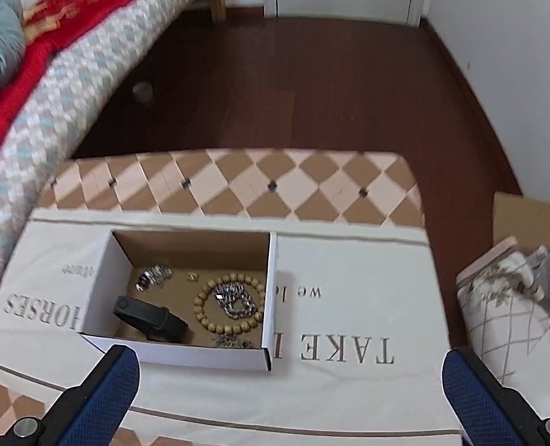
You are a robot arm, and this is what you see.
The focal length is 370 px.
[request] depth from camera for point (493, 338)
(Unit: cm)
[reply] around 58.3 cm
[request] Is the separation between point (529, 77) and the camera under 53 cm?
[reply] no
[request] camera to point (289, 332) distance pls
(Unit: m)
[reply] around 0.368 m
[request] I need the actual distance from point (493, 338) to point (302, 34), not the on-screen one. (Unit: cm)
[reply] around 176.0 cm
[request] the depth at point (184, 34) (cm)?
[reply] around 188.9 cm
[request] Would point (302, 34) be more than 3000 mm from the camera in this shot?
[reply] no
